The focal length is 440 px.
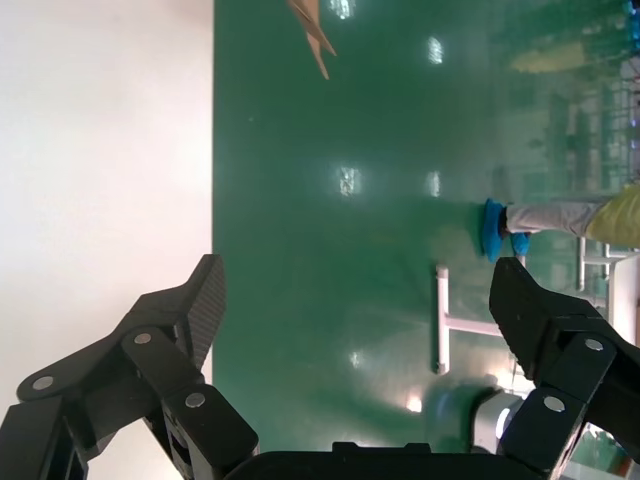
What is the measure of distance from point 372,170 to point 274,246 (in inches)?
20.99

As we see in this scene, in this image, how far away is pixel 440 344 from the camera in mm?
2025

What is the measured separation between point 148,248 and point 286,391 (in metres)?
0.762

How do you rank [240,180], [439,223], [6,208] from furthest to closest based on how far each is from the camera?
[439,223]
[240,180]
[6,208]

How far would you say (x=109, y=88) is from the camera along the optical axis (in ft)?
2.534

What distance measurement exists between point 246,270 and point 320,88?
646 mm

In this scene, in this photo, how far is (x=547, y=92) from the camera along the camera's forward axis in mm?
2805

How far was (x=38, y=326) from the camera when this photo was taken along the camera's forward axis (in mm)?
708

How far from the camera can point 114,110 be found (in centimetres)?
78.0

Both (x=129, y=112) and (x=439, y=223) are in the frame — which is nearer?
(x=129, y=112)

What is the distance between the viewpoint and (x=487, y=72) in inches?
87.63

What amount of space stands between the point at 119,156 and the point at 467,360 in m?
1.974

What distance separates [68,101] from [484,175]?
2.004m

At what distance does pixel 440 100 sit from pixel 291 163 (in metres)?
0.942

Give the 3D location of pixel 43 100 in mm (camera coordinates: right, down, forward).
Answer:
(-436, -220, 700)

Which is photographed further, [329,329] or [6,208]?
[329,329]

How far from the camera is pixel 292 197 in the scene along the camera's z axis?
137.9cm

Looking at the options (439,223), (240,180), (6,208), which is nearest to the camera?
(6,208)

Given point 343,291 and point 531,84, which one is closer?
point 343,291

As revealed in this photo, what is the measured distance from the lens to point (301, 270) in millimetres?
1422

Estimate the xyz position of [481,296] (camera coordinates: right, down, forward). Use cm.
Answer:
(86.2, 30.2, 229.3)

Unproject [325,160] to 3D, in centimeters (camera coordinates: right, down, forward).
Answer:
(1.9, -26.8, 147.7)

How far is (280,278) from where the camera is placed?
136.4 centimetres
